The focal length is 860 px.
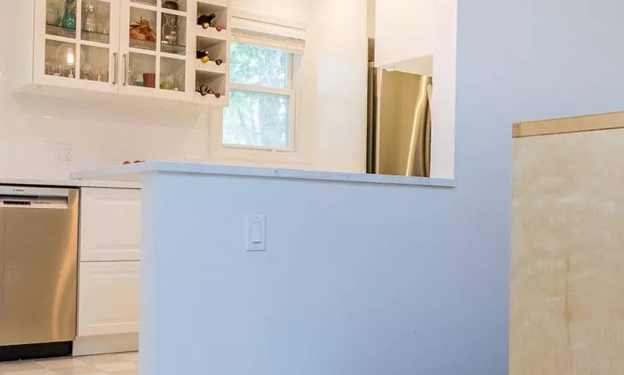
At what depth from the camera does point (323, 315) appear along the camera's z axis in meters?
3.03

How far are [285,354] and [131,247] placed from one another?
7.03ft

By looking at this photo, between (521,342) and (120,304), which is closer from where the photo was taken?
(521,342)

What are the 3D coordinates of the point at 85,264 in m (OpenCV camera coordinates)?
(-1.15, 0.39, 4.70)

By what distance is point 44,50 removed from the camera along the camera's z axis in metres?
4.73

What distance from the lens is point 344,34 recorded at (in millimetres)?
6010

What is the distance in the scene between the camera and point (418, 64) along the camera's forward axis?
3696mm

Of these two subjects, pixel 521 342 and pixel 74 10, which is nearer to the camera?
pixel 521 342

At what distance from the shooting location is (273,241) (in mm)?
2912

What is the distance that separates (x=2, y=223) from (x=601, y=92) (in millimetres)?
2995

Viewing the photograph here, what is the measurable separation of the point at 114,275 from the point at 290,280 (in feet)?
6.85

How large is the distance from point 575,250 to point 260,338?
4.09 feet

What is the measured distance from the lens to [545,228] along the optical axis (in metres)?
2.02

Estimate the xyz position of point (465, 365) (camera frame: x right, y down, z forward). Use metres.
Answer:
(0.62, 0.71, 3.47)

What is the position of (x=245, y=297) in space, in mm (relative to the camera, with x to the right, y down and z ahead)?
(-203, 345, 2839)

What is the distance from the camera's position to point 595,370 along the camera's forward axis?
189 centimetres

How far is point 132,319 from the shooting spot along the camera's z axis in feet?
16.0

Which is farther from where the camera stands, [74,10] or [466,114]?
[74,10]

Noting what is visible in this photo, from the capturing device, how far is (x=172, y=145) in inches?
219

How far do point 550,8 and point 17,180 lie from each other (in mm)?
2750

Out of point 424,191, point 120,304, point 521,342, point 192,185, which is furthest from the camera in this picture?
point 120,304

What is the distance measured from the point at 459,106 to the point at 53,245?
232 centimetres

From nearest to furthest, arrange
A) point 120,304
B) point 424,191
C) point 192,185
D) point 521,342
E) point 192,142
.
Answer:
point 521,342, point 192,185, point 424,191, point 120,304, point 192,142
